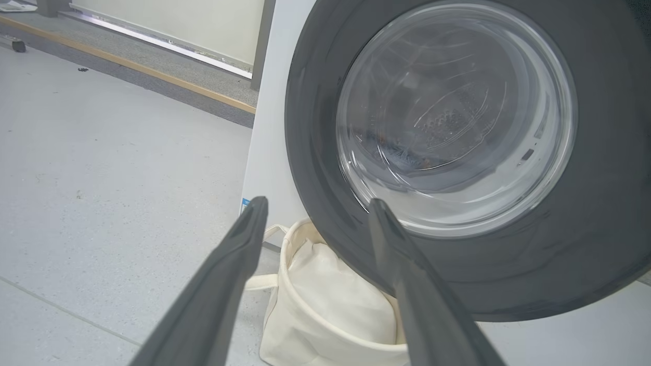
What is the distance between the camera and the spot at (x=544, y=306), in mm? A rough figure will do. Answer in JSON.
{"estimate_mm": 296}
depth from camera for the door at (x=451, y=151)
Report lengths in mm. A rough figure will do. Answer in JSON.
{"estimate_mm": 456}
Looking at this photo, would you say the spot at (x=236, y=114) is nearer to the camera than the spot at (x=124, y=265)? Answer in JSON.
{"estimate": false}
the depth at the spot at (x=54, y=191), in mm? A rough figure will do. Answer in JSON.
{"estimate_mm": 603}
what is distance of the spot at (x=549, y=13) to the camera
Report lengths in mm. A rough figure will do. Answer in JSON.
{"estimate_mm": 301}
